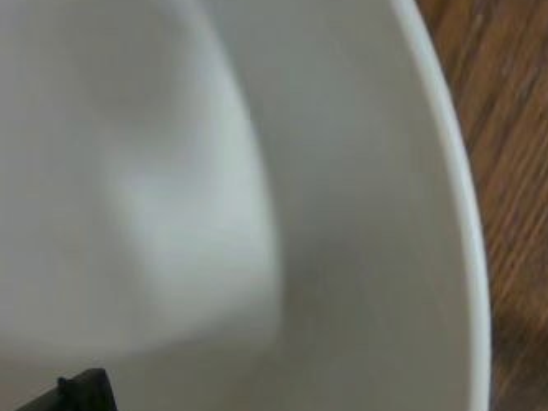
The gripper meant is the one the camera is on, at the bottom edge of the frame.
* **gripper lateral delta to the white bowl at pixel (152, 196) (inches):** left by 2
* **depth to the white bowl (inches):** 5
